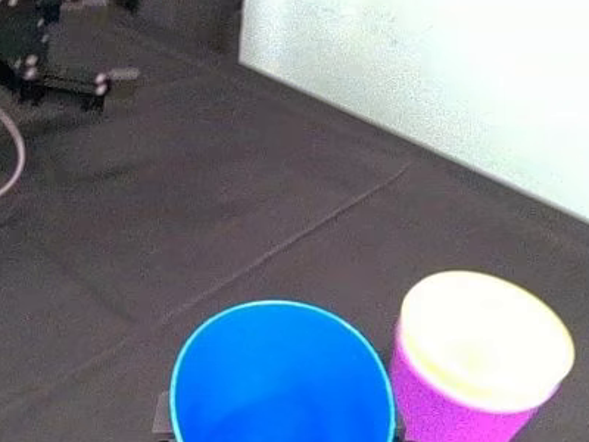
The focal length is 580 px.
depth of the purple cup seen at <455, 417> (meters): 0.224
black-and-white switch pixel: no black-and-white switch in this image
